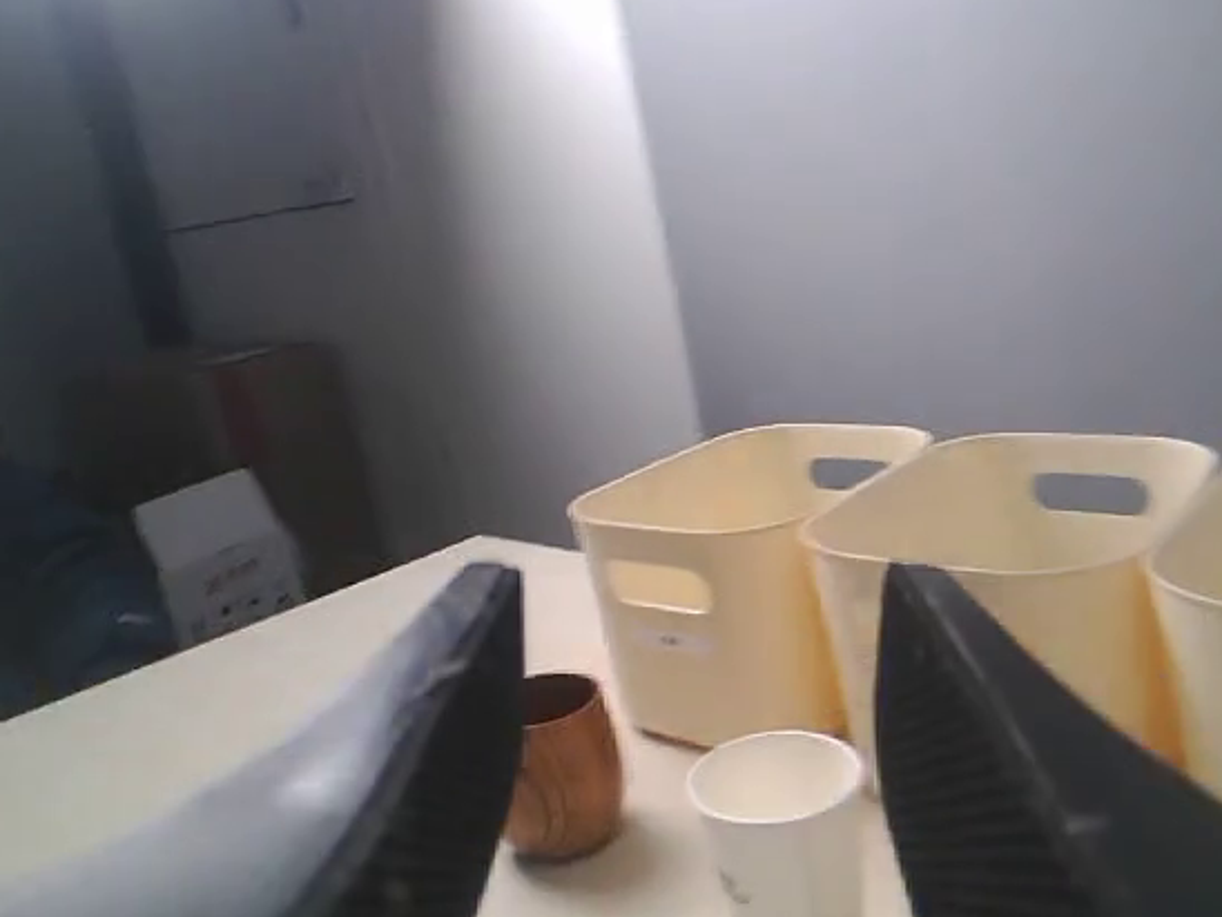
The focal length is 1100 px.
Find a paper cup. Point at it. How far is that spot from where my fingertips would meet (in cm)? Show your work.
Where the fingertips would meet: pixel (704, 637), depth: about 12.0 cm
Paper cup: pixel (779, 824), depth: about 43.0 cm
Ahead = object depth - fingertip depth = 43.0 - 12.0 = 31.0 cm
Right of the fingertips: about 2.8 cm
Down from the fingertips: about 15.4 cm
Straight-line distance = sqrt(ahead^2 + right^2 + down^2) = sqrt(31.0^2 + 2.8^2 + 15.4^2) = 34.7 cm
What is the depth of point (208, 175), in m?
2.248
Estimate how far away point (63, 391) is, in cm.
204.7
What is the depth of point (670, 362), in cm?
147.0
